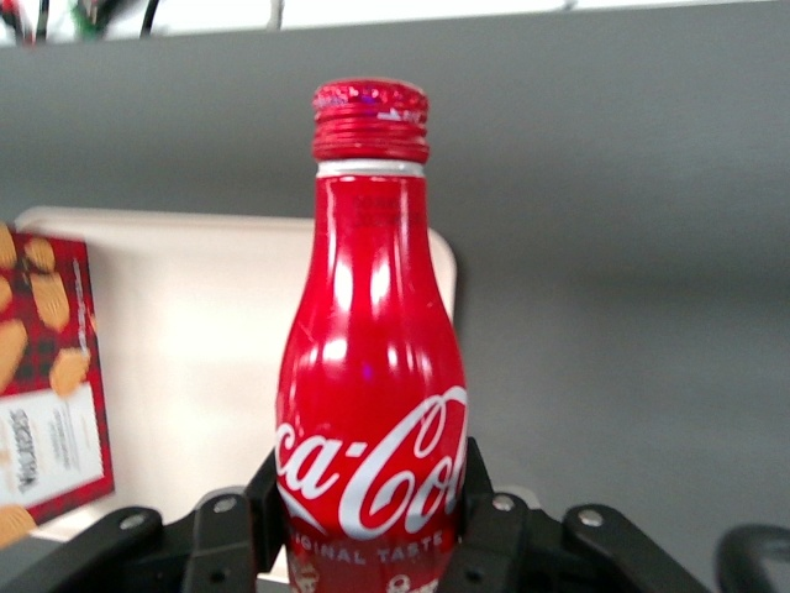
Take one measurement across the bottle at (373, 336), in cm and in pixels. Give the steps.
True size ≈ 3.9 cm
Endpoints: (289, 336), (454, 336)
Apparent size = 454 - 289 = 165 px
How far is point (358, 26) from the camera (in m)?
0.369
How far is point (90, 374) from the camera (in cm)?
36.8
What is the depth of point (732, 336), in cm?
31.5
